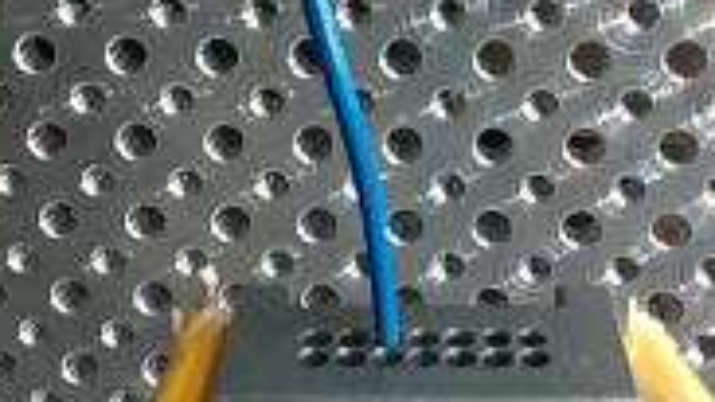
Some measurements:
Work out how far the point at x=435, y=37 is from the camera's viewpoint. 0.250 m
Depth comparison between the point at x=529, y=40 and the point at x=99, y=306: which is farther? the point at x=99, y=306
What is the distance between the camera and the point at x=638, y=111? 0.254 m
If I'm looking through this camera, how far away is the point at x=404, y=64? 0.257 m
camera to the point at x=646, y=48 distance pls 0.246 m
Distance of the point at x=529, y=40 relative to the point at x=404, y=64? 0.028 m
